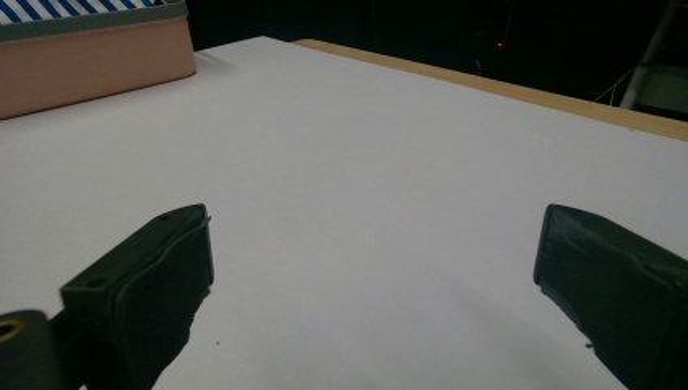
Prompt: What depth would a depth sensor at the camera report for the spot at <460, 59>? I need it in meters.
Response: 1.758 m

Prompt: Now determine: the spot at <507, 226> or the spot at <180, 46>, which is farther from the camera?
Response: the spot at <180, 46>

Prompt: Which is farther out, the basket @ <98, 65> or the spot at <526, 187>?
Response: the basket @ <98, 65>

